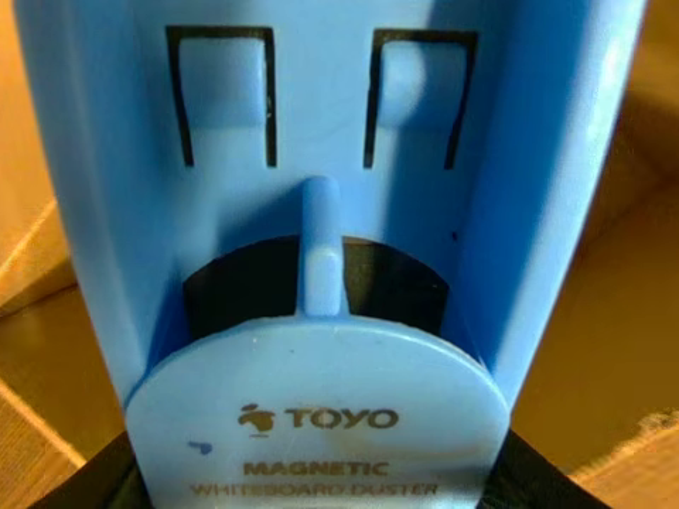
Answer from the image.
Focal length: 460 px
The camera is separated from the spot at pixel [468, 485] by 2.6 inches.
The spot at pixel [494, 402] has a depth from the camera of 2.3 inches.
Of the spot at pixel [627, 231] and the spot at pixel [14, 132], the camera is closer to the spot at pixel [14, 132].
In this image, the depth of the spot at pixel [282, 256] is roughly 2.9 inches.
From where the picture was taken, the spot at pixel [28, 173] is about 4.4 inches away.
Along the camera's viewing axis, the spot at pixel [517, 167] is 2.4 inches out.
